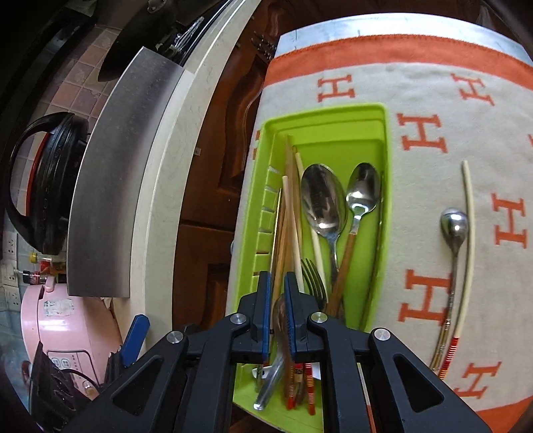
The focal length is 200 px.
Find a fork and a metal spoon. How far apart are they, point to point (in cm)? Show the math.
Fork: at (311, 275), depth ≈ 17.4 cm
Metal spoon: at (322, 203), depth ≈ 16.5 cm
Gap across the image ≈ 6.3 cm
Depth gap = 17.4 − 16.5 = 0.9 cm
Distance = √(gap across the image² + depth gap²) = √(6.3² + 0.9²) = 6.4 cm
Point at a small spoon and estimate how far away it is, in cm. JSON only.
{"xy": [363, 185], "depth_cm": 15.5}
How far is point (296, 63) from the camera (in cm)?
23.3
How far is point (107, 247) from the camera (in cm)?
18.1
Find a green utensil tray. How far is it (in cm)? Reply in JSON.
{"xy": [346, 136], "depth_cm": 17.4}
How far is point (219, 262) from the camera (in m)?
0.298
